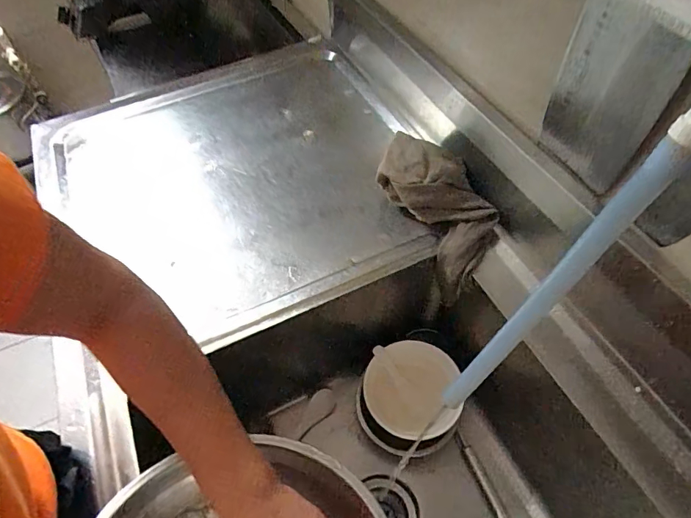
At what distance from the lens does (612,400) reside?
0.498 m

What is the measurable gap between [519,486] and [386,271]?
0.411 metres

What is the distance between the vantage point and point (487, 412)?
0.723 metres

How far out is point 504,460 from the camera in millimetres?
702

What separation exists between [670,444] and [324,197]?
0.528 meters

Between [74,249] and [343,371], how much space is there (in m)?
0.509

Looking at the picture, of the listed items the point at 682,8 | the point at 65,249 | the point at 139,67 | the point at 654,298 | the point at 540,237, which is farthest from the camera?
the point at 139,67

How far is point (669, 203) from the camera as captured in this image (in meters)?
0.409

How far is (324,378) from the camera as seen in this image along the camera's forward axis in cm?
76.2

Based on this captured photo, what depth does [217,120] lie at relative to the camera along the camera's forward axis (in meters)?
0.829

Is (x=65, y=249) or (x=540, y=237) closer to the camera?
(x=65, y=249)

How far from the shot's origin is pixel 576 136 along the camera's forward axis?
1.657 feet

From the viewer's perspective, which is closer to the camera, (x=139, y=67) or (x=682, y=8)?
(x=682, y=8)

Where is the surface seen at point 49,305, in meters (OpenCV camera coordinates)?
(-0.229, 0.036, 0.340)

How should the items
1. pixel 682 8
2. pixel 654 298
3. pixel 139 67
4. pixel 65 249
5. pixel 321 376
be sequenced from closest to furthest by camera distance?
pixel 65 249, pixel 682 8, pixel 654 298, pixel 321 376, pixel 139 67

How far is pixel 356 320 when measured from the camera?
73.6 centimetres

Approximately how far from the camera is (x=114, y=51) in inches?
46.62

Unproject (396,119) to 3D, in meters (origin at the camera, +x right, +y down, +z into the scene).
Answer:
(0.091, -0.249, 0.787)

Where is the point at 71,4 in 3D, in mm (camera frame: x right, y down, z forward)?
(-708, -658, 1137)

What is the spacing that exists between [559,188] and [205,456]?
1.623ft

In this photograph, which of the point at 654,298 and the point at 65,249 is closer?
the point at 65,249

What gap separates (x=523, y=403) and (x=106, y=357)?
1.960 ft

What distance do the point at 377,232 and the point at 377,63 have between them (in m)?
0.359
